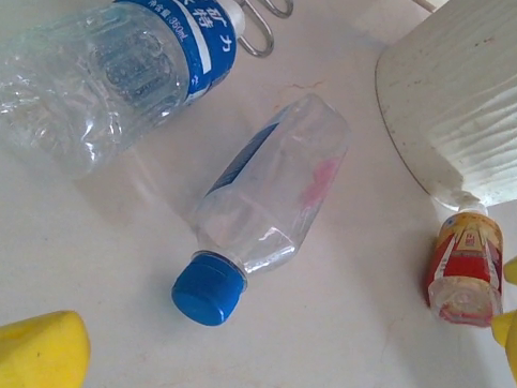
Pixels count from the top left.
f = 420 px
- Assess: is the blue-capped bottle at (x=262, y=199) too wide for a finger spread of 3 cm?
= Yes.
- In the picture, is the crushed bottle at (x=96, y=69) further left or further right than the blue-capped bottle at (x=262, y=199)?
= left
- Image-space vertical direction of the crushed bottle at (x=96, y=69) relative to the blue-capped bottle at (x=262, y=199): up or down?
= up
